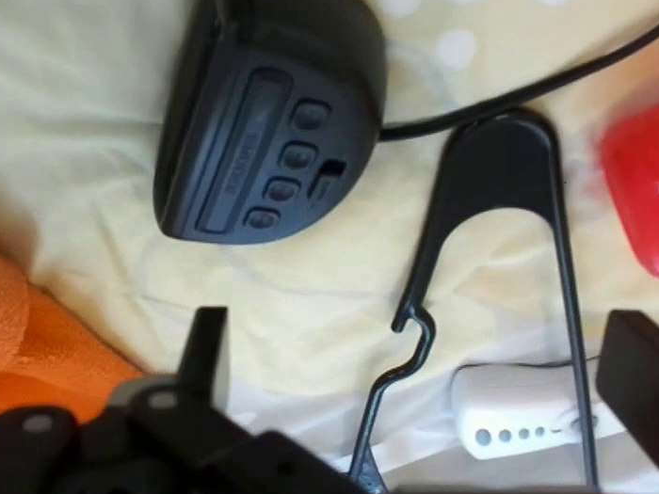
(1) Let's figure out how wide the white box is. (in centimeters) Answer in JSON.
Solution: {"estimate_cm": 6.1}
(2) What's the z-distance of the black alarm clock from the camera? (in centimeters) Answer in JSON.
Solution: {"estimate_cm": 20.6}
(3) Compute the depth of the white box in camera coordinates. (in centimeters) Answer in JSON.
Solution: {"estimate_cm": 35.7}
